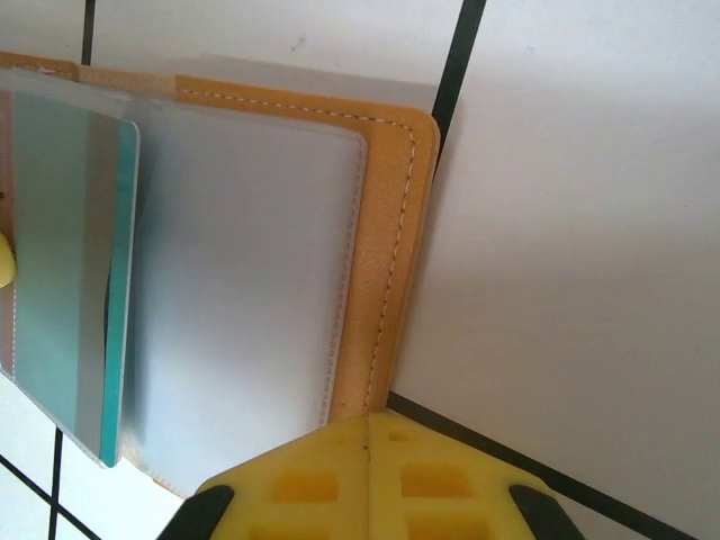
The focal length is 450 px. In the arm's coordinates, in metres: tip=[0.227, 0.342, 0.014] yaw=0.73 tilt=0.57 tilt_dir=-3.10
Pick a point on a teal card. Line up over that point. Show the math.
Teal card: pixel (56, 258)
Spot straight below the gripper: (376, 432)
Error right in the image ≈ -0.079 m
Error up in the image ≈ 0.038 m
Image right, in the arm's axes = (cos(yaw), sin(yaw)) = (cos(0.73), sin(0.73)) = (0.745, 0.667)
Image up, in the arm's axes = (-sin(yaw), cos(yaw)) = (-0.667, 0.745)
Move = error right * image right + error up * image up = -0.079 * (0.745, 0.667) + 0.038 * (-0.667, 0.745) = (-0.084, -0.024) m
Target = tip + move = (0.227, 0.342) + (-0.084, -0.024) = (0.143, 0.318) m
Length of the move = sqrt((-0.084)^2 + (-0.024)^2) = 0.087 m
Lined up before the move (within 0.02 m)? 0.087 >= 0.02, so no
